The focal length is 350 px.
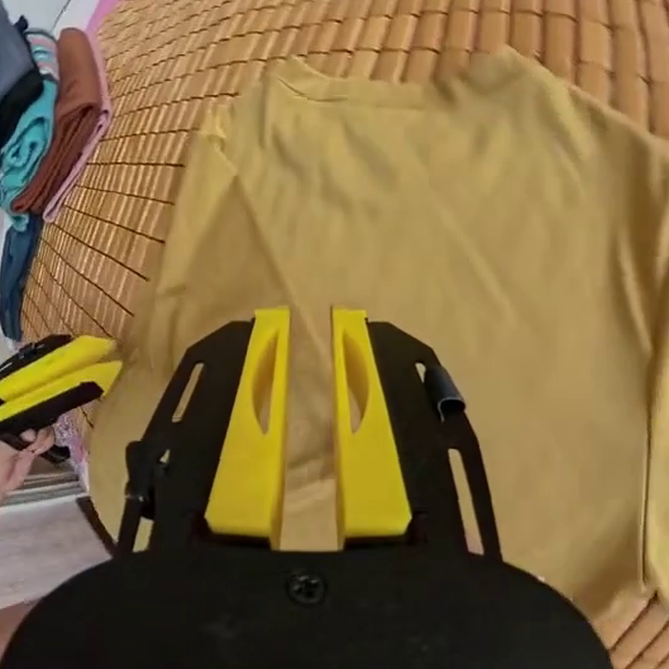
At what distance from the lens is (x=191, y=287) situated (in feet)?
0.947

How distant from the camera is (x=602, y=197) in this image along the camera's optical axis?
15.6cm

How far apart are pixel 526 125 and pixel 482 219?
0.219ft

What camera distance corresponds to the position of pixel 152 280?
1.036 feet

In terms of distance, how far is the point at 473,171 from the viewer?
0.192 metres

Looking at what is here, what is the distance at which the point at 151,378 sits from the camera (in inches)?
11.96

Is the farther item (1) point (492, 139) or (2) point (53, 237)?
(2) point (53, 237)

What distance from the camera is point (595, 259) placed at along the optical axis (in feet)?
0.524

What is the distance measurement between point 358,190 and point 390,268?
0.196 ft

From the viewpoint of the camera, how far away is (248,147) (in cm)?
27.2

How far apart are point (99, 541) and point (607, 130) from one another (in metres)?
1.963

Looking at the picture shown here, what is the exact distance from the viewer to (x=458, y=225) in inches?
7.74

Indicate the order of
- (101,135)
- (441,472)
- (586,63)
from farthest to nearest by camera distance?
(101,135), (586,63), (441,472)

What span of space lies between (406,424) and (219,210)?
0.266 m

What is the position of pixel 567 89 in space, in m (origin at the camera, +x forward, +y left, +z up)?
(0.157, -0.145, 0.144)

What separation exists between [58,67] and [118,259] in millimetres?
413

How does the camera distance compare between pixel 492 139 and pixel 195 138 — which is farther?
pixel 195 138

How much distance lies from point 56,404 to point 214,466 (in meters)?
0.229

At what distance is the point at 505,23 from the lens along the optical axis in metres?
0.174

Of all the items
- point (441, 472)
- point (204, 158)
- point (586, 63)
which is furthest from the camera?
point (204, 158)

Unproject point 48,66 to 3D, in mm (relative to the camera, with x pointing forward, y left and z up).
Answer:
(343, 450, 421)

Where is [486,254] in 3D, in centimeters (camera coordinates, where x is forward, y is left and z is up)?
(18.9, -8.7, 4.4)
